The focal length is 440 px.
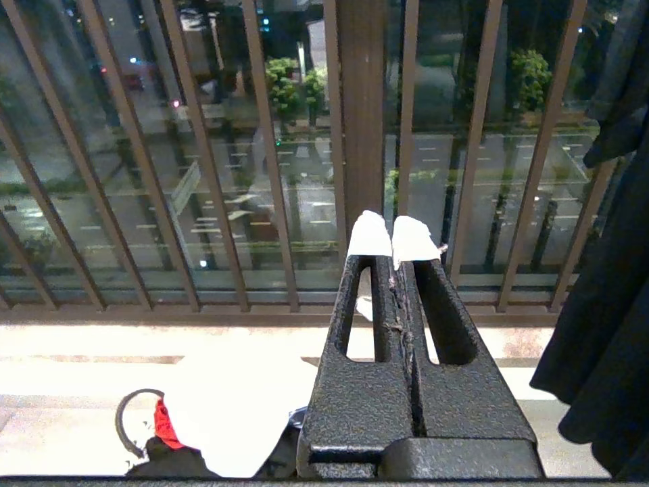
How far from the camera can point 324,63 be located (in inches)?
28.88

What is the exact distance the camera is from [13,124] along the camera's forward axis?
2.831 feet

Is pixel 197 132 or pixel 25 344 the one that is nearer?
pixel 197 132

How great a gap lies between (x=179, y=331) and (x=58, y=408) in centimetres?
51.2

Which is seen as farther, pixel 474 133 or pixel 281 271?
pixel 281 271

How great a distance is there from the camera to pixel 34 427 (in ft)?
4.253

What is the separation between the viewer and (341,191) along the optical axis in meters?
0.875

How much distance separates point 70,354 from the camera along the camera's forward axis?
1146 mm

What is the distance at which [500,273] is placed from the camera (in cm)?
100.7

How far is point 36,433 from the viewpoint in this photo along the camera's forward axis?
128.1 cm

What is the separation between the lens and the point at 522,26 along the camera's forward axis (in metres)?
0.660

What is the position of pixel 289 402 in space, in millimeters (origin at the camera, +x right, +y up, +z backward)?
(-65, -299, -838)

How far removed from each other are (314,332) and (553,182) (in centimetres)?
65.3

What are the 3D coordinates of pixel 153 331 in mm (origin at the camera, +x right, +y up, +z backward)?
(-441, -226, -1170)

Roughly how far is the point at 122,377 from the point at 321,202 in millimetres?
799

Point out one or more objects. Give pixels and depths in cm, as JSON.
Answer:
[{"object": "basket handle", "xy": [118, 423], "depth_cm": 86.7}]

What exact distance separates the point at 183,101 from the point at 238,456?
63.9 cm

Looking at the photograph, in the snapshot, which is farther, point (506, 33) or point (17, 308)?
point (17, 308)
